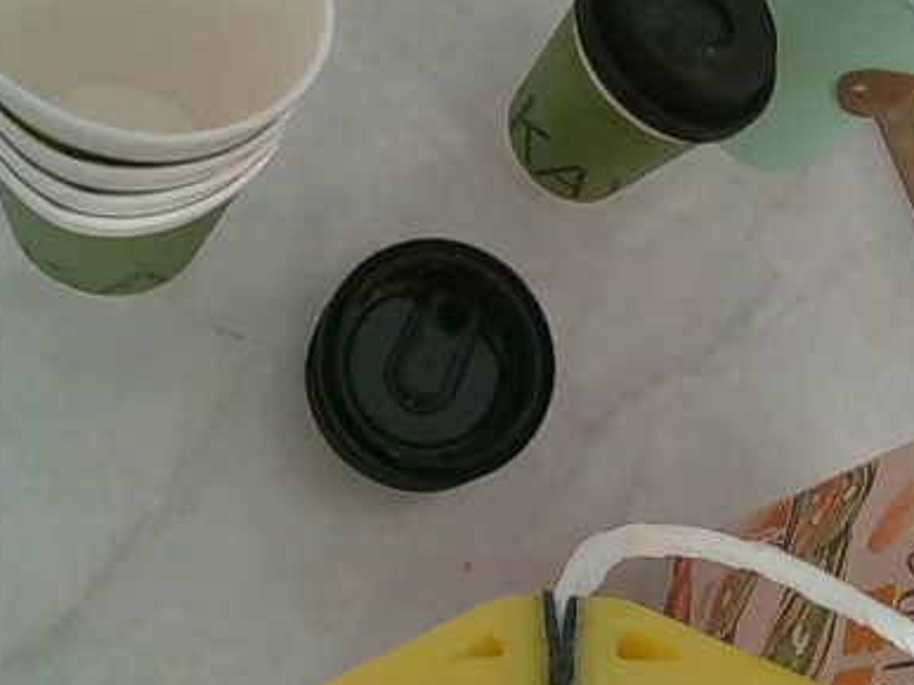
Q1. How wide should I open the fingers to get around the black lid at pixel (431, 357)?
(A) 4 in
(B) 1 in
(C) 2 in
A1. (A) 4 in

